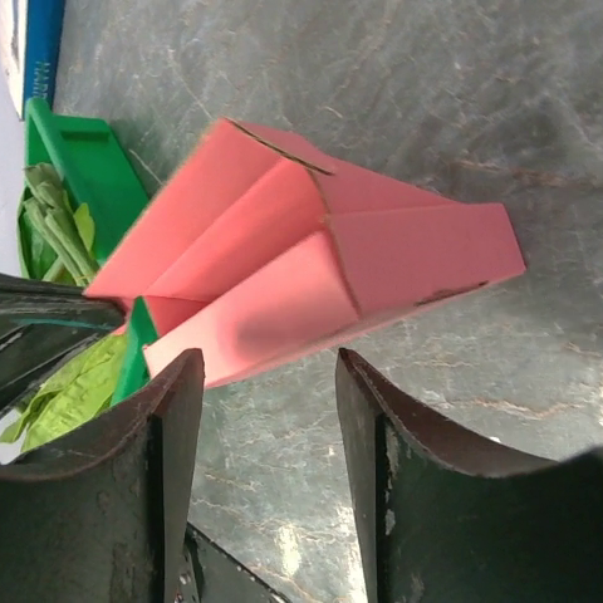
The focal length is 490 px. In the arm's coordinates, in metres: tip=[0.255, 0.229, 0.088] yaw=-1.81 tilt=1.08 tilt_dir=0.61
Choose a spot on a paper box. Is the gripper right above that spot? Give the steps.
Paper box: at (334, 256)
Going straight down, the gripper lands at: (268, 362)
Gap right in the picture ≈ 0.030 m
Gap up in the picture ≈ 0.036 m
Picture right, in the arm's axes = (cos(yaw), sin(yaw)) = (cos(-1.81), sin(-1.81)) = (-0.237, -0.972)
Picture up, in the arm's axes = (-sin(yaw), cos(yaw)) = (0.972, -0.237)
Move = gap right × picture right + gap up × picture up = 0.030 × (-0.237, -0.972) + 0.036 × (0.972, -0.237) = (0.028, -0.038) m
Goal = tip + move = (0.255, 0.229) + (0.028, -0.038) = (0.283, 0.191) m
Distance to move = √(0.028² + (-0.038)²) = 0.047 m
Lined up (within 0.02 m)? 0.047 ≥ 0.02, so no
